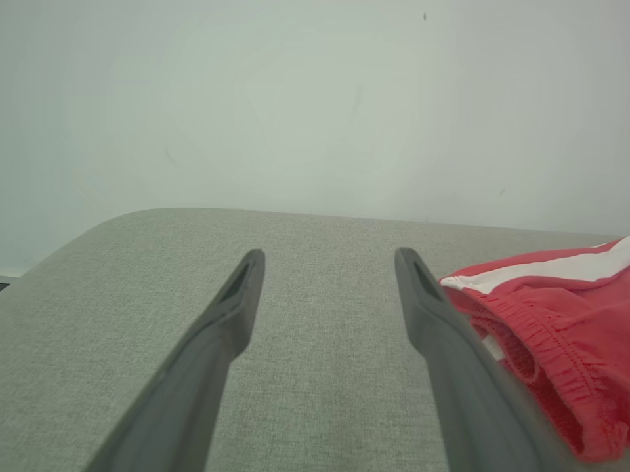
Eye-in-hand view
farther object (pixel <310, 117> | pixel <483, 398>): pixel <310, 117>
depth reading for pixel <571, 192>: 54.1 centimetres
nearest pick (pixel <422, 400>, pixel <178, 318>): pixel <422, 400>
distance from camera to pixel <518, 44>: 45.3 centimetres
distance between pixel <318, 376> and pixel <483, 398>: 15.7 centimetres
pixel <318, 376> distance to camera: 20.1 centimetres
